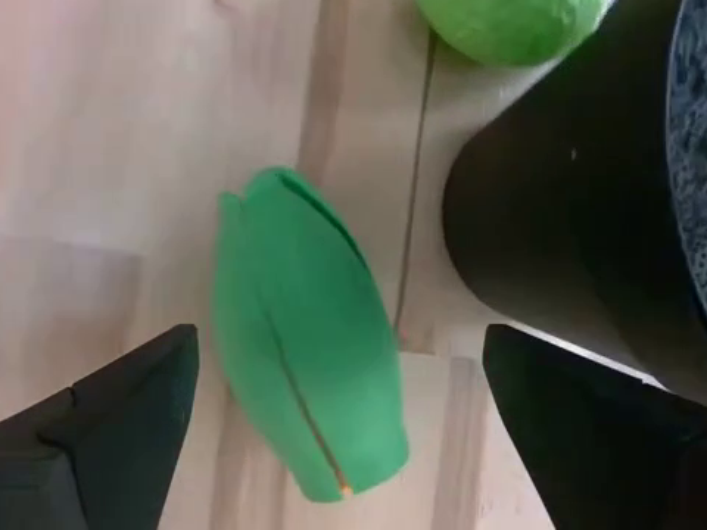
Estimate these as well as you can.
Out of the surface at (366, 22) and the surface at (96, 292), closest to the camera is the surface at (96, 292).
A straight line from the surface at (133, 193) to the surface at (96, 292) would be 0.033 meters long.
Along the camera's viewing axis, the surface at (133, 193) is 0.145 meters out.
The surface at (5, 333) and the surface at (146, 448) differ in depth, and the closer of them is the surface at (146, 448).
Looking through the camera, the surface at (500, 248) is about 0.147 meters away.
